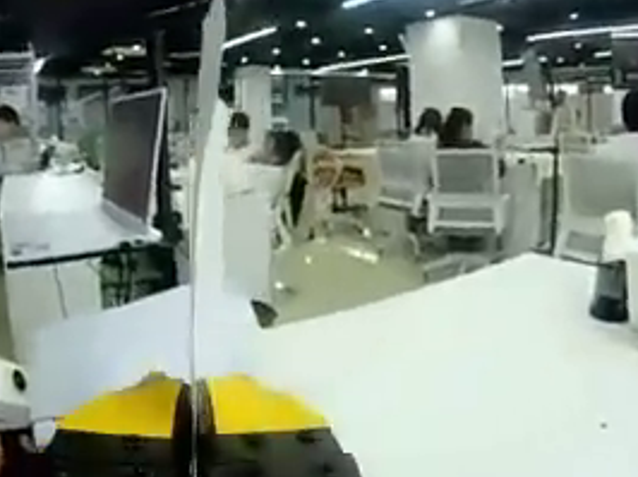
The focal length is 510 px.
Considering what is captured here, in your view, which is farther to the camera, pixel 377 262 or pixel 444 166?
pixel 377 262

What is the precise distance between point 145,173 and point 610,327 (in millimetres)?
836

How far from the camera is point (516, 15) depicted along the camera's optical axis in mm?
5103

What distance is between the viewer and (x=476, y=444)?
49.6 cm

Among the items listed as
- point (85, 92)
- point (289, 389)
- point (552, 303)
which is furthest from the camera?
point (85, 92)

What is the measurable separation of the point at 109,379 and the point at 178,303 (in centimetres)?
9.5

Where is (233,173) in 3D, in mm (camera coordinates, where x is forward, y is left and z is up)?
(2277, 388, 296)

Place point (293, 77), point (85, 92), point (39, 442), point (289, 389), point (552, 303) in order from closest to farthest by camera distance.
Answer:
point (39, 442), point (289, 389), point (552, 303), point (85, 92), point (293, 77)

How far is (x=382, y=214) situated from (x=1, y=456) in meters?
3.92

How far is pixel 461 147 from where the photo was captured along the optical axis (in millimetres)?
2907

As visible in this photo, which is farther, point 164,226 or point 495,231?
point 495,231

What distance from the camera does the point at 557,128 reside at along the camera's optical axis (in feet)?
10.64

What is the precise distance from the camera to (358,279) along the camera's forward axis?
3385mm

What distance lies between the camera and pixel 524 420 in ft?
1.74

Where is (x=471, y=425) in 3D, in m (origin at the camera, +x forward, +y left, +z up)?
(0.532, -0.181, -0.213)

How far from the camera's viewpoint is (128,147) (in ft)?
2.94

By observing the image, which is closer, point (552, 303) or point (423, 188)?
point (552, 303)

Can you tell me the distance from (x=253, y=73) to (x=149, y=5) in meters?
4.05

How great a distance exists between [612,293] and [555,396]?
0.29m

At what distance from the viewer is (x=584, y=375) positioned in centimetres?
60.8

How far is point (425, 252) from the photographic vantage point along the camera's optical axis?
363.6 centimetres

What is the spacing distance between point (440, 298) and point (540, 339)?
0.24 m

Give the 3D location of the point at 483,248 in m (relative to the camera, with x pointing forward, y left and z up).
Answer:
(3.196, -1.080, -0.092)
